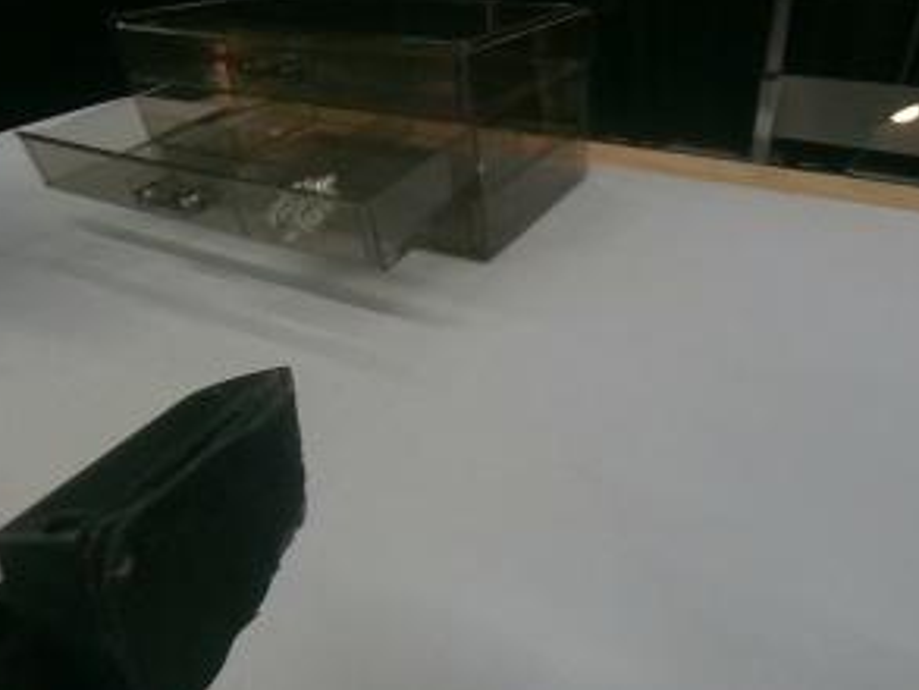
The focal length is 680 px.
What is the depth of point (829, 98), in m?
1.672
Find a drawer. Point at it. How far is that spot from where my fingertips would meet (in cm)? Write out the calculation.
Where the fingertips would meet: pixel (617, 396), depth: about 11.2 cm
Drawer: pixel (283, 161), depth: about 36.5 cm
Ahead = object depth - fingertip depth = 36.5 - 11.2 = 25.3 cm
Right of the fingertips: about -15.9 cm
Down from the fingertips: about -11.2 cm
Straight-line distance = sqrt(ahead^2 + right^2 + down^2) = sqrt(25.3^2 + (-15.9)^2 + (-11.2)^2) = 31.9 cm
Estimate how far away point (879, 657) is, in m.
0.174
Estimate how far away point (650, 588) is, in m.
0.191
